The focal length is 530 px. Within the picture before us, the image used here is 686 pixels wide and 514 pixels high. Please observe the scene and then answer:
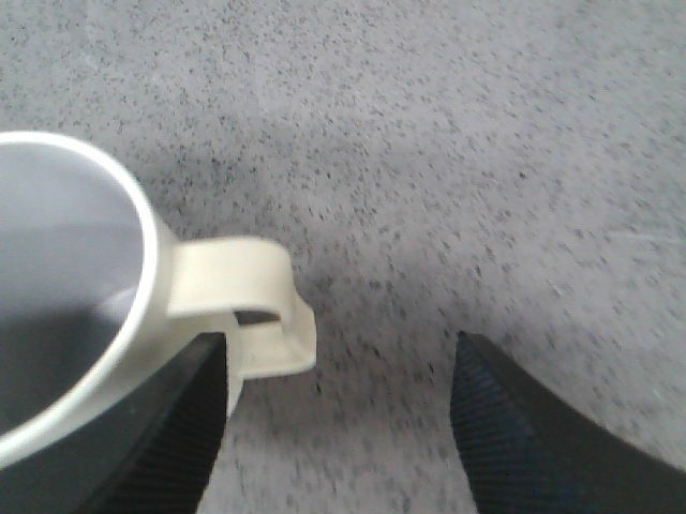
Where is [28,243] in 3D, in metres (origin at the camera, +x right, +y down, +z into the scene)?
(-0.098, 0.000, 0.167)

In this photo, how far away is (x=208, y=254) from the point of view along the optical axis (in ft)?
0.416

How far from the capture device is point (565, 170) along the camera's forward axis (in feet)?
0.739

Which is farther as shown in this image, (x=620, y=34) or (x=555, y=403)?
(x=620, y=34)

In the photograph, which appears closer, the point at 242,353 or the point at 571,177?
the point at 242,353

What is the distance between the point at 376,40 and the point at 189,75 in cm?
9.7

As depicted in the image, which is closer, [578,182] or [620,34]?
[578,182]

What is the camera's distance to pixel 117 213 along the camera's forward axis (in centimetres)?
15.5

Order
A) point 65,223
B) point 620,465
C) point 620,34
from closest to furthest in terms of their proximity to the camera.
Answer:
point 620,465
point 65,223
point 620,34

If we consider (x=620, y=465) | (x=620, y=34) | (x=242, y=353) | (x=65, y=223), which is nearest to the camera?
(x=620, y=465)

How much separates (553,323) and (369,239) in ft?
0.255

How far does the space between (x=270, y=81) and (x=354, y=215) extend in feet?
0.287

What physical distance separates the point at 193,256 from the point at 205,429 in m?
0.044

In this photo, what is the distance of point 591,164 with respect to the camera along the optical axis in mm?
226

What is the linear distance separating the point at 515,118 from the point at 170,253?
175mm

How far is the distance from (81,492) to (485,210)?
0.190 m

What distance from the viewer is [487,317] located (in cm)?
20.1

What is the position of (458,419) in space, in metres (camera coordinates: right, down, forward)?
(0.025, 0.037, 0.112)

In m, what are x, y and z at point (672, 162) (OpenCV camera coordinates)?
(0.139, -0.034, 0.223)

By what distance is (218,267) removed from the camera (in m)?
0.125

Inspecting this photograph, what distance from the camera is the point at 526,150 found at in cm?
23.2

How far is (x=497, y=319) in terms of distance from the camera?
201mm

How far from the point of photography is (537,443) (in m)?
0.074
